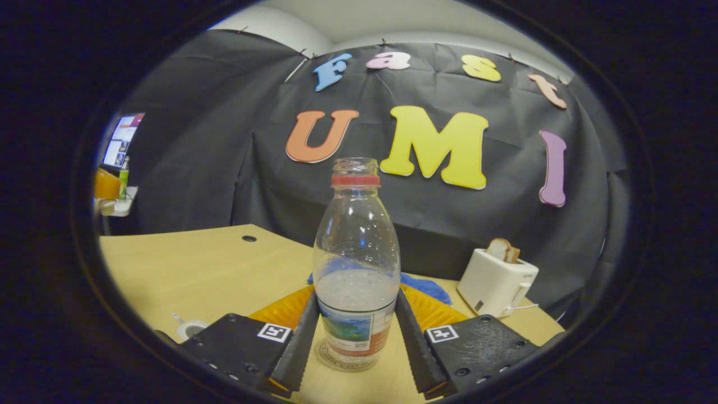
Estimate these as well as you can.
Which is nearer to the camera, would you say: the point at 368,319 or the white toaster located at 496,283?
The point at 368,319
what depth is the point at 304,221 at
692 mm
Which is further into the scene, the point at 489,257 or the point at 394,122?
The point at 394,122
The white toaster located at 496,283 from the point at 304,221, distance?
682 mm
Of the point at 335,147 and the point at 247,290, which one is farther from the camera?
The point at 335,147
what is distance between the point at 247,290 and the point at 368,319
328 mm
